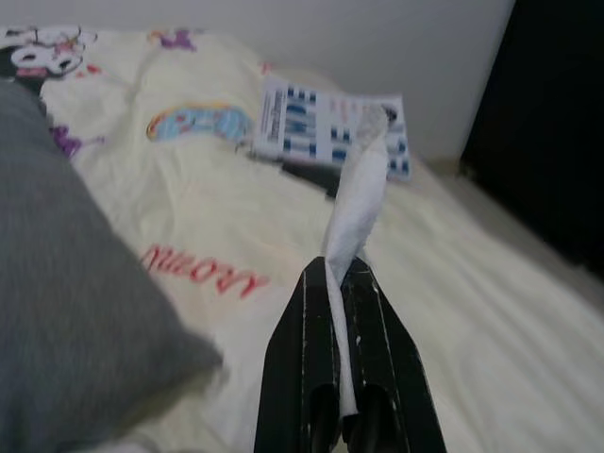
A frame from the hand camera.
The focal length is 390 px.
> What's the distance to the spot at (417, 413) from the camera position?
6.2 cm.
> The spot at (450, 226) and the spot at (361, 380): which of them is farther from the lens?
The spot at (450, 226).
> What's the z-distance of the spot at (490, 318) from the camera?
26.1 cm.
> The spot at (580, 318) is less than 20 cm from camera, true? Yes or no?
No.
